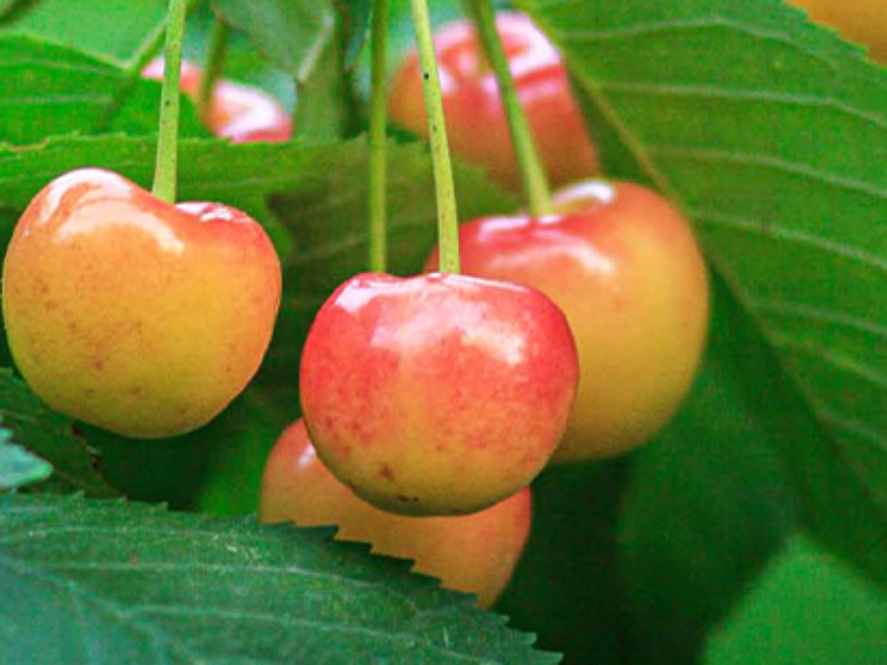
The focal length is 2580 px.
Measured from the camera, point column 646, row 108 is 10 inches away.
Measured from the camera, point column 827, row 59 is 9 inches away.
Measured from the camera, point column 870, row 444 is 10 inches away.
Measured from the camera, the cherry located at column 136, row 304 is 8 inches away.
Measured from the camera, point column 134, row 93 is 10 inches away.
